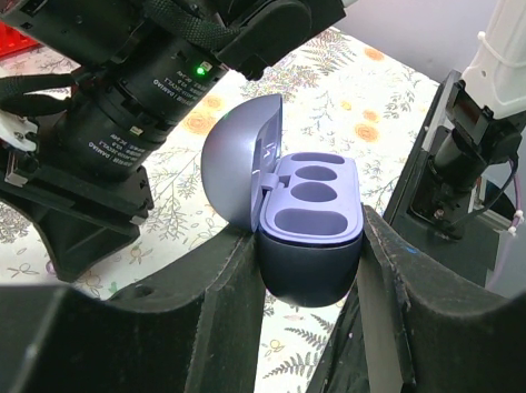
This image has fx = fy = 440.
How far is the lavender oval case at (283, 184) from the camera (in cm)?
11.3
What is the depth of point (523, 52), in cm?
38.8
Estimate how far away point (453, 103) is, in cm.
49.5
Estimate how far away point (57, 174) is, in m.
0.247
